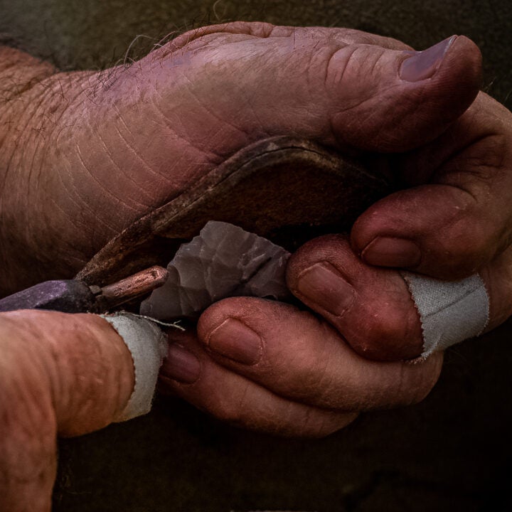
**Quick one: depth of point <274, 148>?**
I'd estimate 0.181 m.

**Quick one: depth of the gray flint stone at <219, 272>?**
I'd estimate 0.200 m.

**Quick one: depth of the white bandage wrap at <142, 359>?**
I'd estimate 0.175 m.

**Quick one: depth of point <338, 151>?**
I'd estimate 0.187 m.

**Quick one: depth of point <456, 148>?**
I'd estimate 0.191 m.

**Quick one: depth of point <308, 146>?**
I'd estimate 0.181 m.

